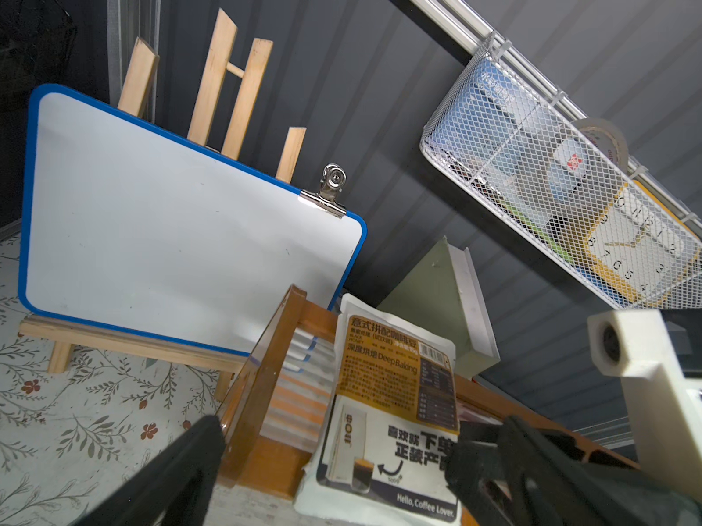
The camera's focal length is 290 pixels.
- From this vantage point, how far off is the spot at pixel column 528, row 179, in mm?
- 329 mm
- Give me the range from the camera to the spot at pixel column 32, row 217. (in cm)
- 26.6 cm
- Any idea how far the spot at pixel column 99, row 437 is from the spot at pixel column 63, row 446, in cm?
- 2.9 cm
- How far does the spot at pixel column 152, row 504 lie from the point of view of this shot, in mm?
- 66 mm
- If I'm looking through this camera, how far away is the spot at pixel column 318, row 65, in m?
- 0.400 m
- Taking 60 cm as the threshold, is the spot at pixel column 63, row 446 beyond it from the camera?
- no
